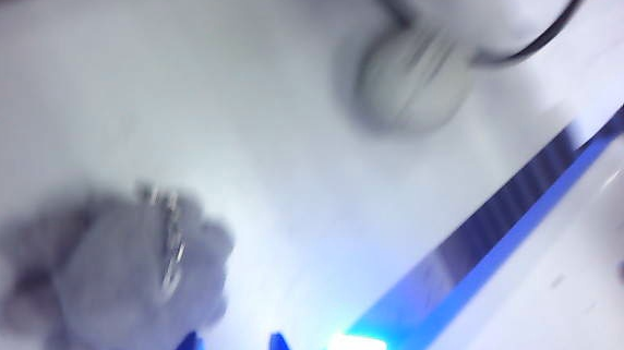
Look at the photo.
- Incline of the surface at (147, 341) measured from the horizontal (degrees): 42°
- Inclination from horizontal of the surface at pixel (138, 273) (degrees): 34°
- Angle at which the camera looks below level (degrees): 57°
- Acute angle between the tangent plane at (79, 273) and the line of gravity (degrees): 29°
